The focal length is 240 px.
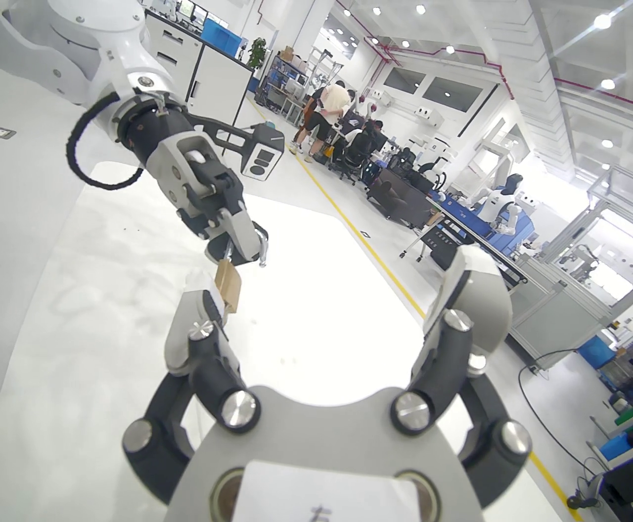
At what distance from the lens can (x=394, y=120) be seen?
6503 millimetres

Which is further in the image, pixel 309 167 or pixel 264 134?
pixel 309 167

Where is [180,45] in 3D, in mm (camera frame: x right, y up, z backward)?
(-947, 1429, -1495)

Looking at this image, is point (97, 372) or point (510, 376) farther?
point (510, 376)

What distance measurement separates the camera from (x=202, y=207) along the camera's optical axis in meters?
0.21

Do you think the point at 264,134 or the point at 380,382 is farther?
the point at 380,382

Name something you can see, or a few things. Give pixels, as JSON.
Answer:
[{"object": "brass padlock", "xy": [229, 286]}]

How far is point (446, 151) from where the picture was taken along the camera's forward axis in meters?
4.17

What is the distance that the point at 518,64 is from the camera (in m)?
3.60

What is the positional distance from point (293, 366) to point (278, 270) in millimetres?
179

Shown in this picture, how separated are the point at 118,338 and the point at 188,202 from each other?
156mm

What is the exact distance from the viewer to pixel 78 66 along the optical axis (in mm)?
193

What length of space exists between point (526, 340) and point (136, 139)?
134.20 inches

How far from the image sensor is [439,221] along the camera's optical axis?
290.7cm

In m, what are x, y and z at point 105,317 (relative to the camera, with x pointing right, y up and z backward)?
(-0.222, -0.069, -0.232)

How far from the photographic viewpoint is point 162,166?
20.5cm

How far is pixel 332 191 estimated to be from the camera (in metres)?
3.90

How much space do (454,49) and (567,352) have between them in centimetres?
625.3
